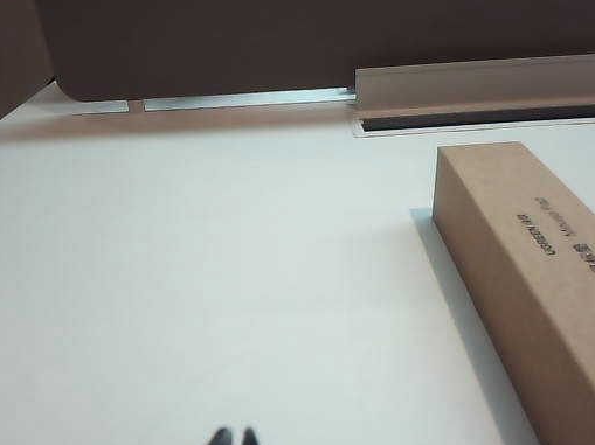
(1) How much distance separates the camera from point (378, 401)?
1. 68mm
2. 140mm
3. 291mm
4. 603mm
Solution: 3
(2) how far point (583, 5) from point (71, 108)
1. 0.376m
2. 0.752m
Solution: 2
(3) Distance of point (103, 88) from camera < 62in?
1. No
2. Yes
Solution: 2
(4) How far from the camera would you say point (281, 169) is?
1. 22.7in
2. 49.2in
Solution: 1
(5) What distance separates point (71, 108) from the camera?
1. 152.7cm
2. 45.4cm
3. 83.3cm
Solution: 3
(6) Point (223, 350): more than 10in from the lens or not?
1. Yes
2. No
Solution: 1
